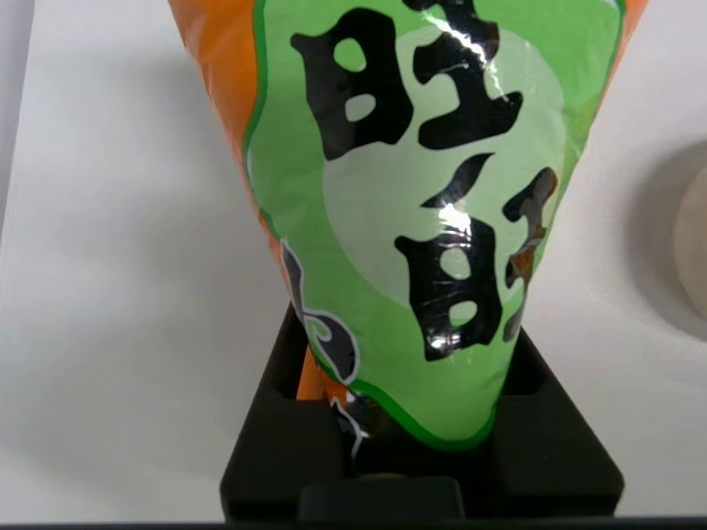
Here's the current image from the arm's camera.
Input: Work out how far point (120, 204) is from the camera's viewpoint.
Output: approx. 22.4 centimetres
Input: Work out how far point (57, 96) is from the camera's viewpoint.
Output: approx. 23.5 centimetres
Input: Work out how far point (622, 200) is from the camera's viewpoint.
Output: approx. 16.2 centimetres
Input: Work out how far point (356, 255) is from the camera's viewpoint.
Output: approx. 6.5 centimetres
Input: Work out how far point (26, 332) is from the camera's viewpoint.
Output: approx. 23.9 centimetres
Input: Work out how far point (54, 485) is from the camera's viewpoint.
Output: approx. 23.3 centimetres
